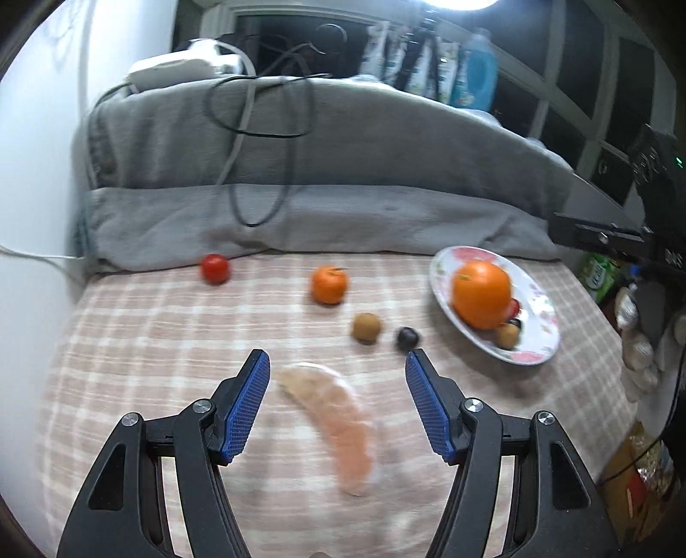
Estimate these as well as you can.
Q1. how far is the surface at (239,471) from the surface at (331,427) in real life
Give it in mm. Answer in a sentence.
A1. The Euclidean distance from the surface at (331,427) to the surface at (239,471) measures 72 millimeters.

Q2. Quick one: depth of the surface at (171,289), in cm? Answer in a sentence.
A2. The camera sees the surface at (171,289) at a depth of 24.0 centimeters.

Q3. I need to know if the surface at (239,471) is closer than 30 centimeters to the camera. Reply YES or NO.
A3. YES

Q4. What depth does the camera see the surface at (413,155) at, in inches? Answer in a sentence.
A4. The estimated depth of the surface at (413,155) from the camera is 12.0 inches.

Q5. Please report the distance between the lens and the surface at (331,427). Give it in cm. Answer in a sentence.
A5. Measured from the camera, the surface at (331,427) is 16.2 centimeters away.

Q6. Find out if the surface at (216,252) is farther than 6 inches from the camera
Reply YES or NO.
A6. YES

